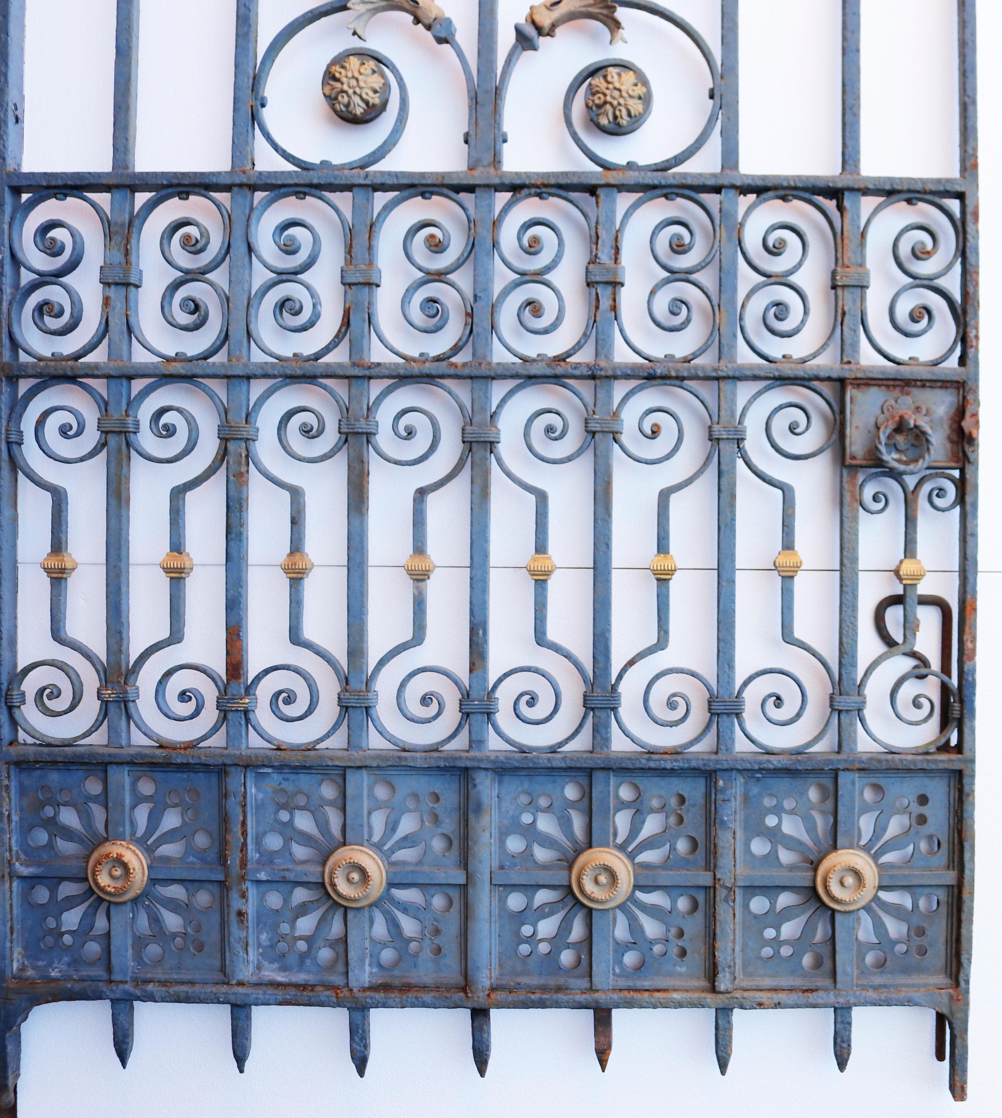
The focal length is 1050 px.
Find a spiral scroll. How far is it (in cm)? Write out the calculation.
Position in the image: (52, 277)
Edge pixels: (52, 190), (57, 360)
Span in the image = sqrt((57 - 52)**2 + (360 - 190)**2) = 170 px
Physical span ~ 17.2 cm
Distance from the camera = focal length * physical span / span in the image = 1050 * 17.2 / 170 = 106.2 cm
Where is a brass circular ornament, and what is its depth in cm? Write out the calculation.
Position in the image: (355, 87)
Edge pixels: (341, 53), (370, 121)
Span in the image = sqrt((370 - 341)**2 + (121 - 53)**2) = 74 px
Physical span ~ 7.4 cm
Distance from the camera = focal length * physical span / span in the image = 1050 * 7.4 / 74 = 105.0 cm
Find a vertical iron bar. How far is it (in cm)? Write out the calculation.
Position in the image: (360, 464)
Edge pixels: (355, 750), (360, 187)
Span in the image = sqrt((360 - 355)**2 + (750 - 187)**2) = 563 px
Physical span ~ 56.2 cm
Distance from the camera = focal length * physical span / span in the image = 1050 * 56.2 / 563 = 104.8 cm
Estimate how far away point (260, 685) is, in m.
1.082
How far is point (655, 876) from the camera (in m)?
1.048
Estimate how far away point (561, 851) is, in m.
1.053
